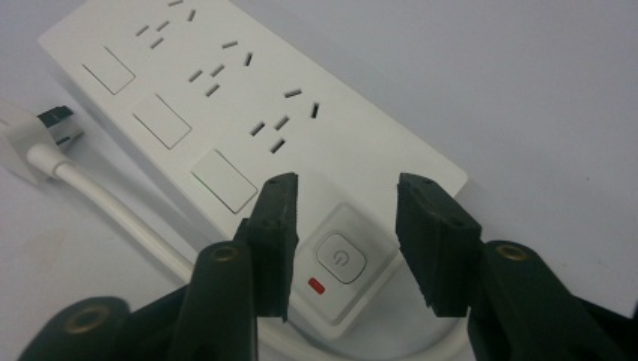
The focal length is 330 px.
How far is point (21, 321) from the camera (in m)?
0.150
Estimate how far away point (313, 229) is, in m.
0.127
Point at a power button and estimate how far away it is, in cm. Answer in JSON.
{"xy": [339, 257], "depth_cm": 12.2}
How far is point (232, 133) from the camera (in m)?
0.145
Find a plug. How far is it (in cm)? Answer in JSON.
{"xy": [24, 128], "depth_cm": 14.6}
